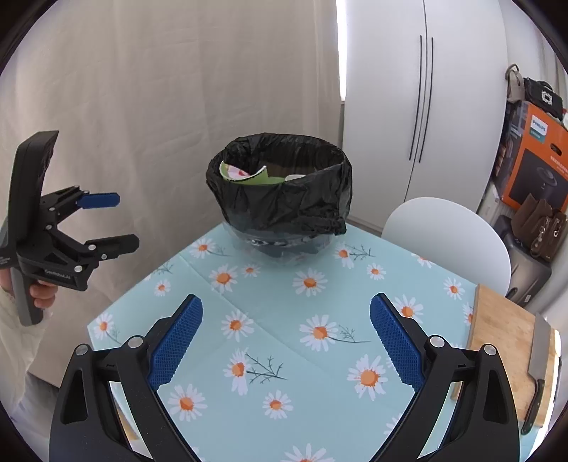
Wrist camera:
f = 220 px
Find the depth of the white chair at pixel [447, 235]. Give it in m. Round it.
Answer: 0.43 metres
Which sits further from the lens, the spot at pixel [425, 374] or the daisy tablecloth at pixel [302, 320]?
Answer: the daisy tablecloth at pixel [302, 320]
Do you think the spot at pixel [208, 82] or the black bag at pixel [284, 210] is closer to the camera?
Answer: the black bag at pixel [284, 210]
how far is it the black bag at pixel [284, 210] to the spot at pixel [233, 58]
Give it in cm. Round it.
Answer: 60 centimetres
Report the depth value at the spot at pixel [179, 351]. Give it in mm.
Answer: 80 millimetres
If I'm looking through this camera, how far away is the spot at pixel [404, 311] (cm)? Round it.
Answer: 32 centimetres
